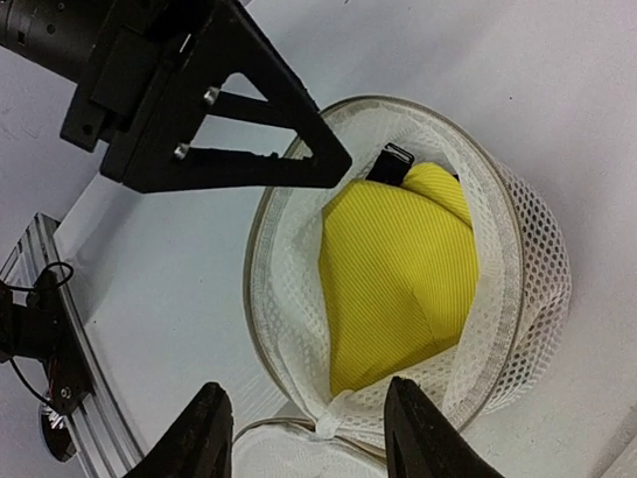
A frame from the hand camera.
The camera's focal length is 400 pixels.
jaw tip to the perforated basket at <508, 344> distance (cm): 9.2
